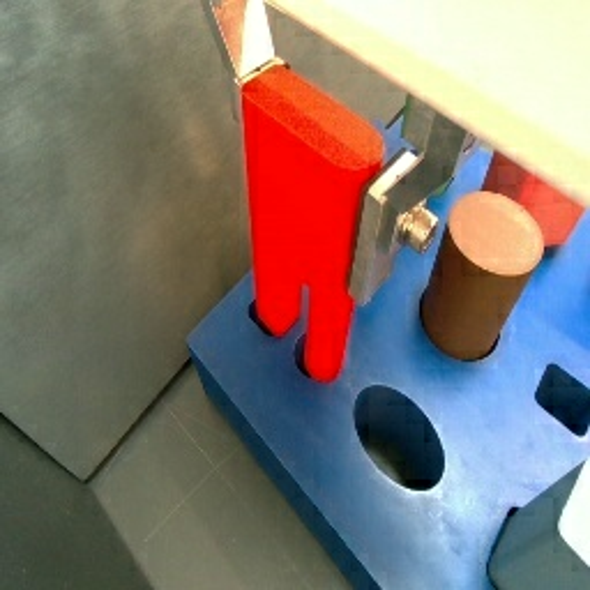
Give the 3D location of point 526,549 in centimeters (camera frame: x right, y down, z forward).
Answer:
(8.0, 6.3, 12.0)

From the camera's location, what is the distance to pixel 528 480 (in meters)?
0.159

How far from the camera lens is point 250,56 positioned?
0.426ft

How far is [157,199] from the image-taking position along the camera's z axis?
0.775 feet

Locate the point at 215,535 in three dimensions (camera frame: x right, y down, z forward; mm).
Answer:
(-40, 99, 199)

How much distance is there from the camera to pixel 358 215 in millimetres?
119

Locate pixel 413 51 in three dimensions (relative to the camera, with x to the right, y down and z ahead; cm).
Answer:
(2.5, -3.6, 7.0)

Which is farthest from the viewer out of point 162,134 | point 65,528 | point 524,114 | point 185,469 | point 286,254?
point 162,134

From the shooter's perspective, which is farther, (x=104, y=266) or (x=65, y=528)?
(x=104, y=266)

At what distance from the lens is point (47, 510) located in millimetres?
171

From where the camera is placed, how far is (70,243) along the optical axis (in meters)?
0.208

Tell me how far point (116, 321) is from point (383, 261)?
0.558ft

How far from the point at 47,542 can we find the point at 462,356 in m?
0.205

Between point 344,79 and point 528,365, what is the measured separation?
0.791 feet

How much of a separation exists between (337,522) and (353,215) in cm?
10.0

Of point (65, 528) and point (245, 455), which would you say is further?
point (245, 455)

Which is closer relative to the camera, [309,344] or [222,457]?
[309,344]

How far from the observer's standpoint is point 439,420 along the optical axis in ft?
0.568

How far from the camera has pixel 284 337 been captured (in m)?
0.199

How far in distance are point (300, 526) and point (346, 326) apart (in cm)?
9.6

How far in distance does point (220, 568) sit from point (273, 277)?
121 millimetres

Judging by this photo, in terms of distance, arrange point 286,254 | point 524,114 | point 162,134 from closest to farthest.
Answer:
1. point 524,114
2. point 286,254
3. point 162,134

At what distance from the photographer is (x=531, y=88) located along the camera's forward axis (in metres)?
0.062
